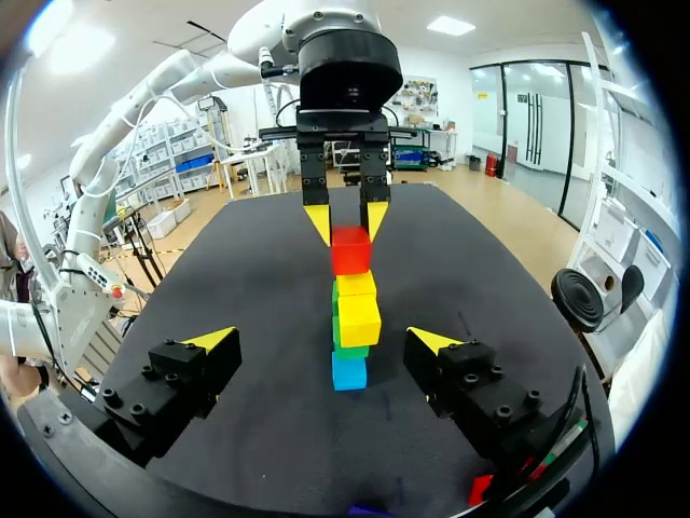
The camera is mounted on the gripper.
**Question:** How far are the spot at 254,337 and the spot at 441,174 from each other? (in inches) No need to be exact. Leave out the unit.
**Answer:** 157

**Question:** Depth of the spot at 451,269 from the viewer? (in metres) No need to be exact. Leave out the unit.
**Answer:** 0.32

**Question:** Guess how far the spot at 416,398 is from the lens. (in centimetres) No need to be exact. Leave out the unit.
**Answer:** 17

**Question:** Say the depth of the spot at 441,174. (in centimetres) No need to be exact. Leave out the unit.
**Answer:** 342

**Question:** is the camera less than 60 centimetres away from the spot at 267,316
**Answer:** yes

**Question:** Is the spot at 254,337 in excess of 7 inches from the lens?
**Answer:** yes

